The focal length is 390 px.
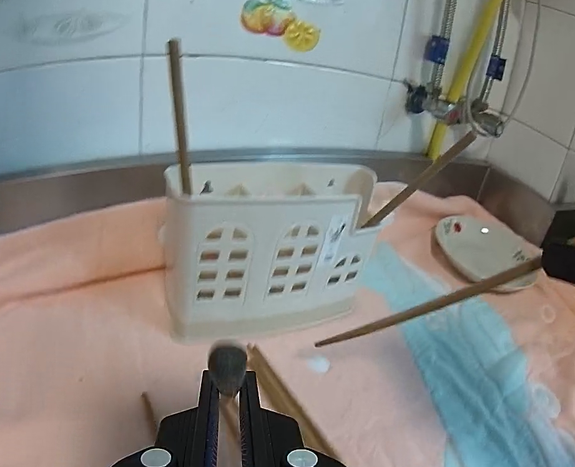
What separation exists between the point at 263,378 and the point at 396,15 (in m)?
0.47

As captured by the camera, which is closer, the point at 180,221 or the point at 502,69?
the point at 180,221

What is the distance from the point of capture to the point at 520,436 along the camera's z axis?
29.2 centimetres

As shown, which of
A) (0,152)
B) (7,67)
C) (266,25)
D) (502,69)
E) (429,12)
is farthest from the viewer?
(502,69)

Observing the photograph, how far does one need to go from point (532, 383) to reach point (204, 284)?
38.2 cm

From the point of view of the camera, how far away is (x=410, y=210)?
58.6 centimetres

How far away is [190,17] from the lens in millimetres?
333

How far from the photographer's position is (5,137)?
293 millimetres

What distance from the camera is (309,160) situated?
1.540 feet

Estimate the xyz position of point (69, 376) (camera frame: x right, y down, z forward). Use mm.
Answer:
(-174, 112, 258)

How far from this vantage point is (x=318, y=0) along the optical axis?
0.39 metres

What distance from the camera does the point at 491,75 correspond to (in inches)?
20.82

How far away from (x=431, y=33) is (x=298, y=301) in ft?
1.43

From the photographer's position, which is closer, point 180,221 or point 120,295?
point 180,221

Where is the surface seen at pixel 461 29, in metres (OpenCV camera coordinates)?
(0.281, -0.324, 0.499)

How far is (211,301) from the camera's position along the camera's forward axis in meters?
0.31

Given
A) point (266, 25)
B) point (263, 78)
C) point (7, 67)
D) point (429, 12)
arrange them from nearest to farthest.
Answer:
1. point (7, 67)
2. point (266, 25)
3. point (263, 78)
4. point (429, 12)

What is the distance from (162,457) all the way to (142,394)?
226 mm

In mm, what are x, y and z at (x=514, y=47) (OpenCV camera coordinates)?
(448, -369, 584)

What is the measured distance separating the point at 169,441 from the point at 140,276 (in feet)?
1.08

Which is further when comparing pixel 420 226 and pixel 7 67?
pixel 420 226

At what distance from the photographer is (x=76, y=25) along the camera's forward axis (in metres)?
0.28

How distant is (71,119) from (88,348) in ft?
0.73
